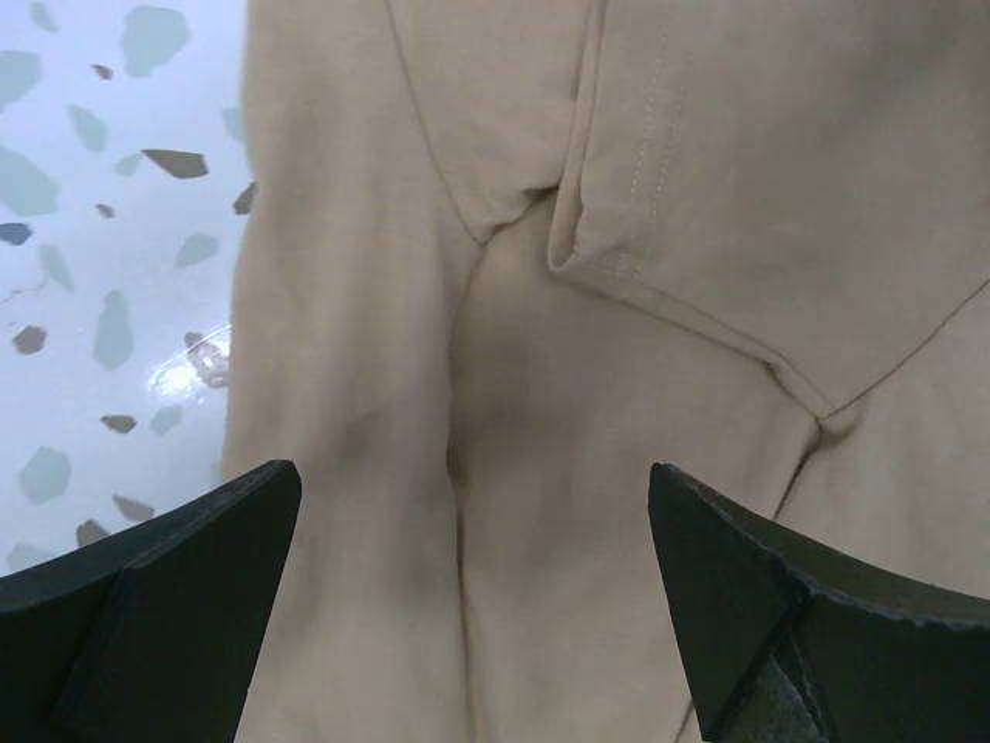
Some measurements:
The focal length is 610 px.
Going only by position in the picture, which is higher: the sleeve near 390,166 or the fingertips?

The sleeve near 390,166.

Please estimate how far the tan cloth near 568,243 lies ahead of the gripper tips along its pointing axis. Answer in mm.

57 millimeters.

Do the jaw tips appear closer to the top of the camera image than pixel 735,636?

Yes.

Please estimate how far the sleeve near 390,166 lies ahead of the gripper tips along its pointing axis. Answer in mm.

77 millimeters.

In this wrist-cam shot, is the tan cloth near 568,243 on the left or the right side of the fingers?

Right.

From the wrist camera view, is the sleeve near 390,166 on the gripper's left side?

Yes.

